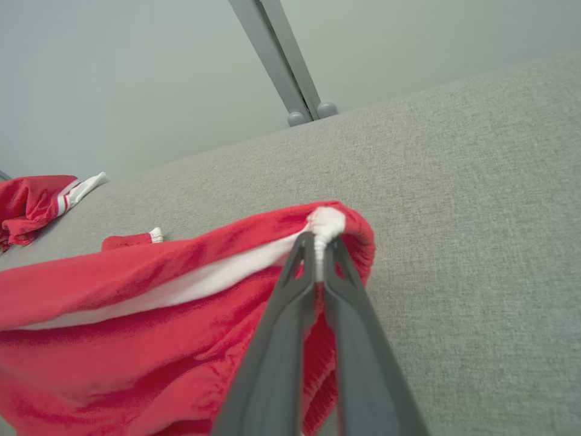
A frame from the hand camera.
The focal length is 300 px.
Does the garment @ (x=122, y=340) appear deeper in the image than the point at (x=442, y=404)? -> yes
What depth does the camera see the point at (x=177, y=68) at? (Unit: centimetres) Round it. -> Roughly 61 centimetres from the viewpoint.
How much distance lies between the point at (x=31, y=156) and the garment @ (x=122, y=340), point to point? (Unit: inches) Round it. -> It's about 41 inches.
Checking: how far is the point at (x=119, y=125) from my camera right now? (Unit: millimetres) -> The point at (x=119, y=125) sits about 753 millimetres away.
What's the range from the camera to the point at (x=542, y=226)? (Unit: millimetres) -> I'd say 153 millimetres.
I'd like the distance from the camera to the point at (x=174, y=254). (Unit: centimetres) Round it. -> I'd say 13 centimetres.
